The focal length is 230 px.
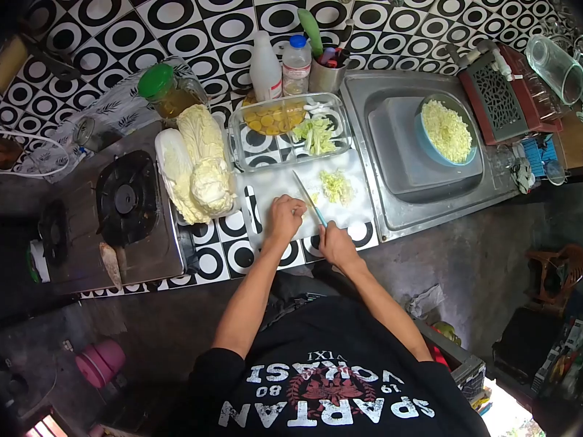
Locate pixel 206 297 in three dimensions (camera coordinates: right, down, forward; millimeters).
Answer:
(-560, 516, 1341)

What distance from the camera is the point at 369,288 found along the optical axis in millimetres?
401

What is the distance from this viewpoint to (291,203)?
1.656 ft

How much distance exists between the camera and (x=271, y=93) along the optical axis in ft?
1.596

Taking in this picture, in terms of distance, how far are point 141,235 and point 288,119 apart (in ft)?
1.543

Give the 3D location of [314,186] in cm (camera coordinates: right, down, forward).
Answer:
(5.8, -8.0, 55.9)

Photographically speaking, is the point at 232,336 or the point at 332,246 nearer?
the point at 232,336

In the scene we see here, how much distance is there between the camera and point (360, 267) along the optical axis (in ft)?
1.410

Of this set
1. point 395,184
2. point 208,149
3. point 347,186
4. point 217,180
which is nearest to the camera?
point 217,180

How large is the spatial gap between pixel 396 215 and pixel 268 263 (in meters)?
0.364

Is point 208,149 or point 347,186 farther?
point 347,186

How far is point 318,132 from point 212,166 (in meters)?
0.283

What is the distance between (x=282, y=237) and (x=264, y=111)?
0.345m

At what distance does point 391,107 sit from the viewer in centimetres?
52.3

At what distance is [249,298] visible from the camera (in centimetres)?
37.4

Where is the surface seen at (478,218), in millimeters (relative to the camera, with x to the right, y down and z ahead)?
(1628, -3, 1457)

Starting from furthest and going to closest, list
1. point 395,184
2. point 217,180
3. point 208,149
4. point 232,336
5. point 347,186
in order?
point 395,184 > point 347,186 > point 208,149 > point 217,180 > point 232,336

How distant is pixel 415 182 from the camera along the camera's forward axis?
21.09 inches

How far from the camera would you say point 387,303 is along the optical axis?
14.84 inches

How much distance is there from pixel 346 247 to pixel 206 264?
1.193ft

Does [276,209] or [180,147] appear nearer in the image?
[180,147]

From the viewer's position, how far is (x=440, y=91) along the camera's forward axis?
0.564 m

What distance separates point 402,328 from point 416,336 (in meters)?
0.034
